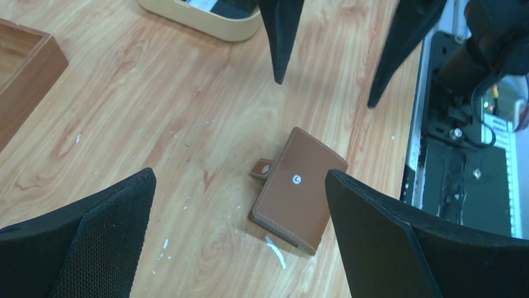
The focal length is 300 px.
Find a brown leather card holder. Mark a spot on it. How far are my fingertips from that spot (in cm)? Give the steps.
Where the fingertips would meet: at (239, 171), depth ≈ 14.9 cm
Brown leather card holder: at (290, 211), depth ≈ 28.0 cm
Forward = object depth − fingertip depth = 28.0 − 14.9 = 13.1 cm
Right of the fingertips ≈ 4.7 cm
Down from the fingertips ≈ 5.4 cm
Distance = √(forward² + right² + down²) = √(13.1² + 4.7² + 5.4²) = 14.9 cm
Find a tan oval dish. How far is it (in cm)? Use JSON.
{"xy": [232, 30], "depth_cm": 39.1}
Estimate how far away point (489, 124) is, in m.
0.389
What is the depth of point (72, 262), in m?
0.076
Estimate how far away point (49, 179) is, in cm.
30.4
